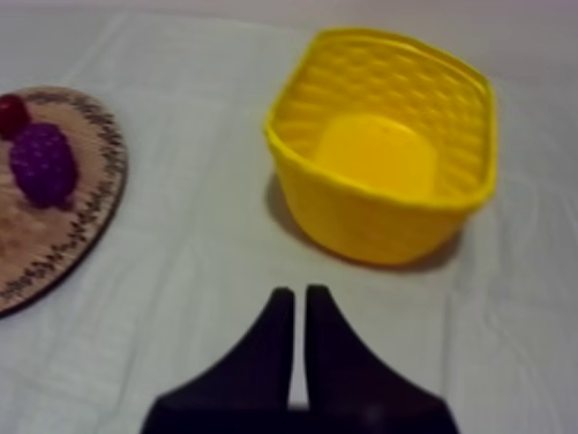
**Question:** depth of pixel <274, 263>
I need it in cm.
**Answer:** Somewhere near 37.2 centimeters.

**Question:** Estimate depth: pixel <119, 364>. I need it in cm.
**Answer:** 30.8 centimeters or so.

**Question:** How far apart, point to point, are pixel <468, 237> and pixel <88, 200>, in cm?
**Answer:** 35.8 centimeters

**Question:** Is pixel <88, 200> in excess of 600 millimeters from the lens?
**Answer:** No

